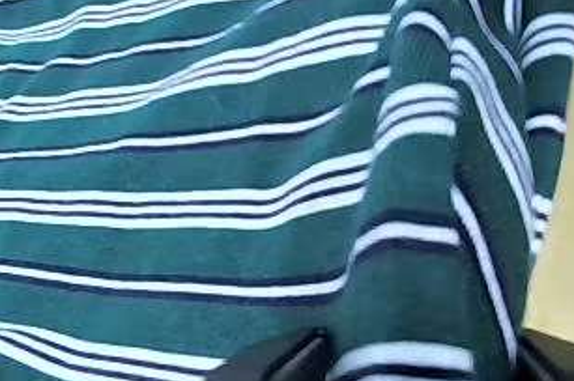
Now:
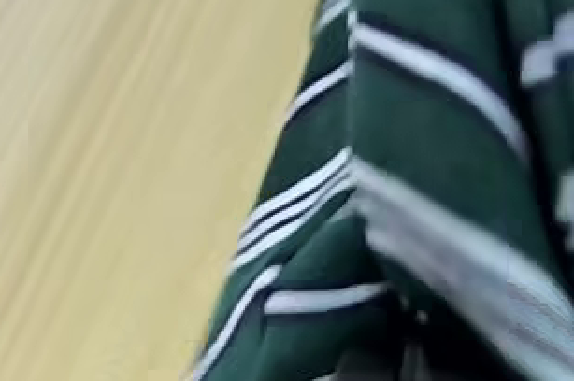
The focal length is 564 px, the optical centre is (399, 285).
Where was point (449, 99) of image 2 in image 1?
moved
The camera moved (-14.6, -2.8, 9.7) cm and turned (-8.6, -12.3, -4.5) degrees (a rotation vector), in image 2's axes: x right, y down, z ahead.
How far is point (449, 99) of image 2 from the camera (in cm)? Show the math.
Same point in image 1: it moved, so can't triangulate
Depth ≈ 7.6 cm
